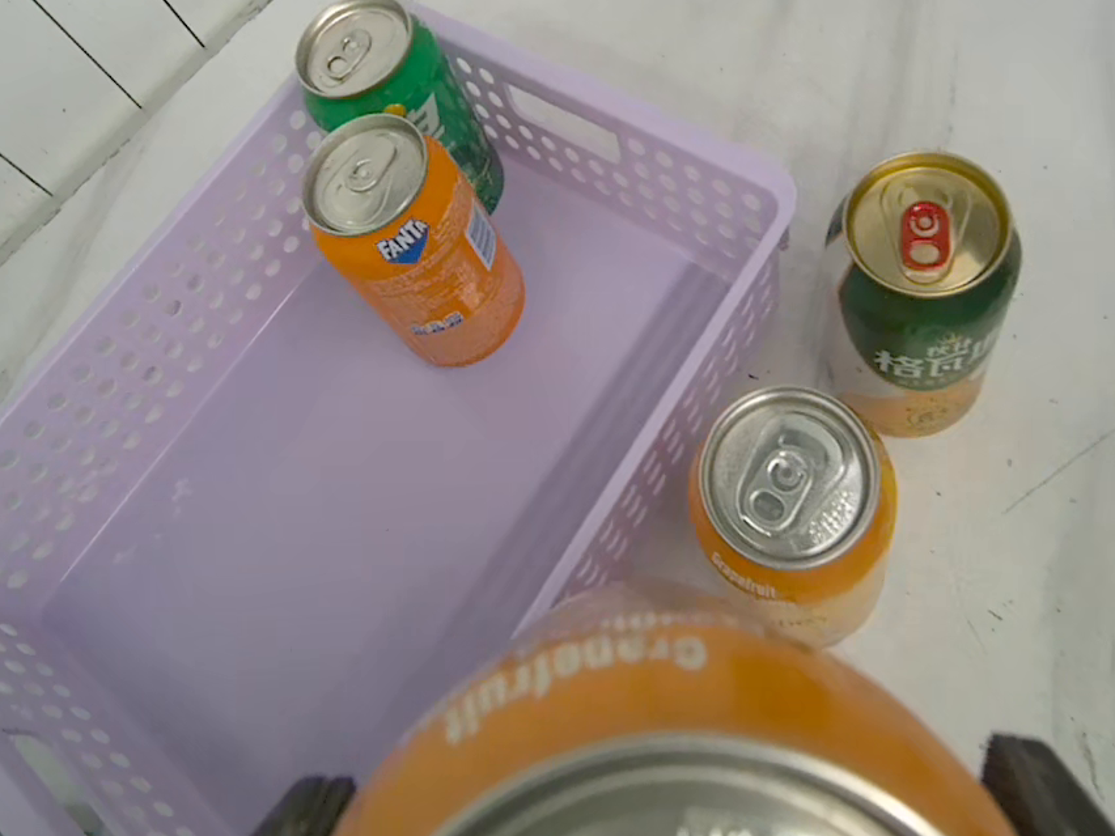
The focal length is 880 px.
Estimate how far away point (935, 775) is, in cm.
6.5
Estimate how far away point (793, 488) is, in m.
0.259
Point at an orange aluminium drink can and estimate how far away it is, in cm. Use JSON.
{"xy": [401, 224], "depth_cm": 33.5}
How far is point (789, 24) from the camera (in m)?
0.469
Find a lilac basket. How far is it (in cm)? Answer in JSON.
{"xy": [251, 523], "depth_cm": 41.0}
